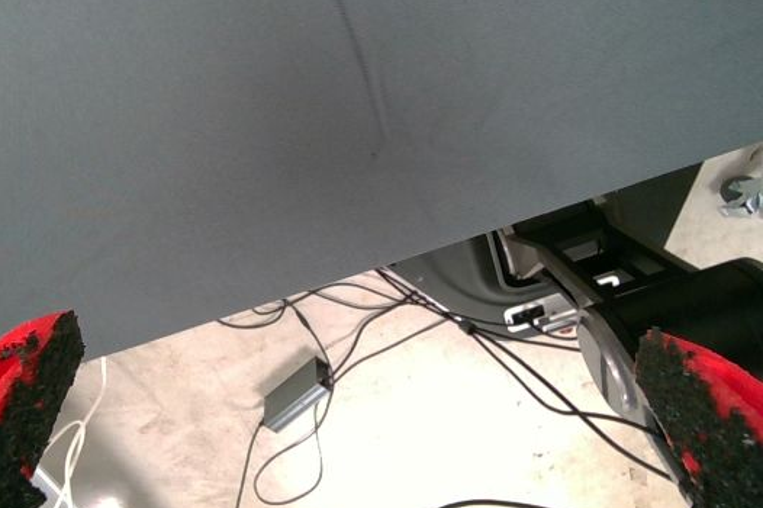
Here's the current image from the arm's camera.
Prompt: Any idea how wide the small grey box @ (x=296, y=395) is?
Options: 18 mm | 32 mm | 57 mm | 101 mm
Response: 101 mm

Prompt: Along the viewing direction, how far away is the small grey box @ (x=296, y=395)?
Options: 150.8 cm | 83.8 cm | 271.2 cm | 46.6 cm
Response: 150.8 cm

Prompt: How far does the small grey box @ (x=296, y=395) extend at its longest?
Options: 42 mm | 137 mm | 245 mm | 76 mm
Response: 245 mm

